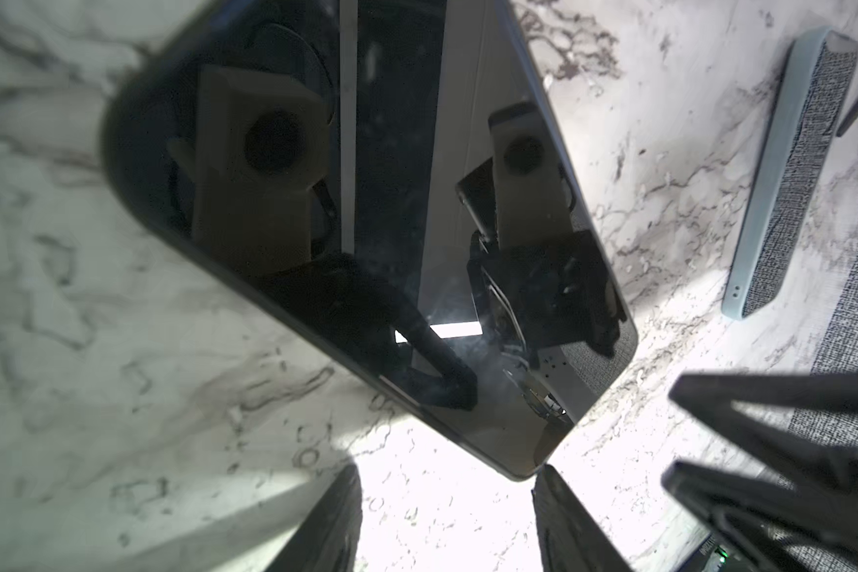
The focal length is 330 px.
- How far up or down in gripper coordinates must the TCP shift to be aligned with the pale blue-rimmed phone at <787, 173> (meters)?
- up 0.064 m
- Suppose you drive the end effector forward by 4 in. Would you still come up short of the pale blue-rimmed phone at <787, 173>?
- yes
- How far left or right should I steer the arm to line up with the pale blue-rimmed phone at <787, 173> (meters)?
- right 0.191 m
